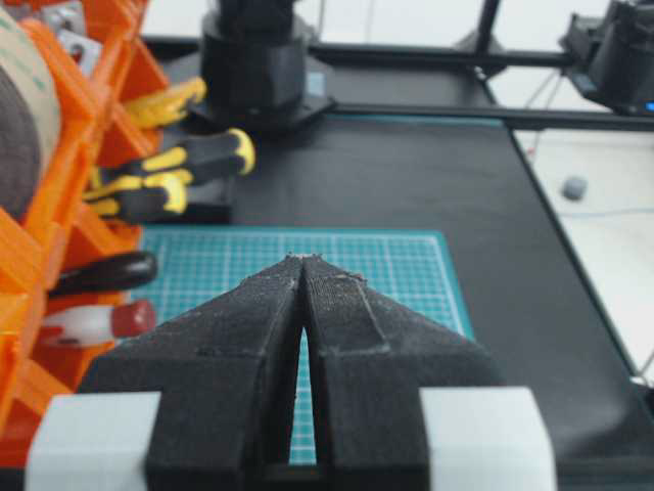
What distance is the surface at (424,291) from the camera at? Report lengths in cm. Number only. 57.2
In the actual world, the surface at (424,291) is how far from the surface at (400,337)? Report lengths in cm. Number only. 49.0
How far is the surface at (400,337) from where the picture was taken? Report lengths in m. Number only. 0.090
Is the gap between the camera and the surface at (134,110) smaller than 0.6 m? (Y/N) Y
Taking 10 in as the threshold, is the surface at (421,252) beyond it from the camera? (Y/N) Y
